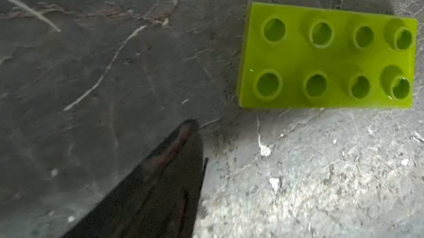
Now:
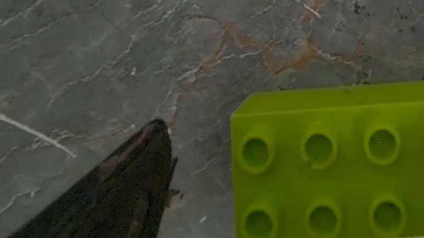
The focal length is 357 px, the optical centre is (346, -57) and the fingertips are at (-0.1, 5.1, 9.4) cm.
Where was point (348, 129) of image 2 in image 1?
[343, 23]
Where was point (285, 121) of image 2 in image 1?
[297, 12]
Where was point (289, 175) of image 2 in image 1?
[296, 50]
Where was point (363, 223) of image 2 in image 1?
[343, 91]
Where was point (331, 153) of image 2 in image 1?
[330, 38]
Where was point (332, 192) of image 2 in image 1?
[326, 66]
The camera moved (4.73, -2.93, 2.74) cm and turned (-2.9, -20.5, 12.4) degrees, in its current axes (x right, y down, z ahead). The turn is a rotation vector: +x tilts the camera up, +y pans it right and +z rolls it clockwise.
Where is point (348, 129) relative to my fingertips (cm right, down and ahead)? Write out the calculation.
Same point in image 1: (343, 23)
Lens distortion: small
With the camera's turn undone = (343, 23) rotated by (2.9, 20.5, -12.4) degrees = (491, -7)
Shift in x = 491 - 348 = 143 px
Pixels from centre = 491 - 346 = 145 px
Depth = (focal length * move right - pixels from centre * move ahead) / shift = (357 * 4.73 - 145 * 2.74) / 143 = (1688.61 - 397.3) / 143 = 1291.31 / 143 = 9.0 cm
Right of the camera ~ 0.0 cm
Down from the camera ~ 4.4 cm
From the fingertips = (right, down, depth) - fingertips = (0.0, 4.4, 9.0) - (-0.1, 5.1, 9.4) = (0.1, -0.7, -0.4) cm
Between the fingers? yes
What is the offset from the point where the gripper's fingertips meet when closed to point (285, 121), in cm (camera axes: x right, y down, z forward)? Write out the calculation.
Same point in image 1: (297, 12)
Lens distortion: small
With the camera's turn undone = (297, 12) rotated by (2.9, 20.5, -12.4) degrees = (440, -10)
Shift in x = 440 - 285 = 155 px
Pixels from centre = 440 - 346 = 94 px
Depth = (focal length * move right - pixels from centre * move ahead) / shift = (357 * 4.73 - 94 * 2.74) / 155 = (1688.61 - 257.56) / 155 = 1431.05 / 155 = 9.2 cm
Right of the camera ~ -1.6 cm
Down from the camera ~ 4.3 cm
From the fingertips = (right, down, depth) - fingertips = (-1.6, 4.3, 9.2) - (-0.1, 5.1, 9.4) = (-1.5, -0.8, -0.2) cm
Between the fingers? yes
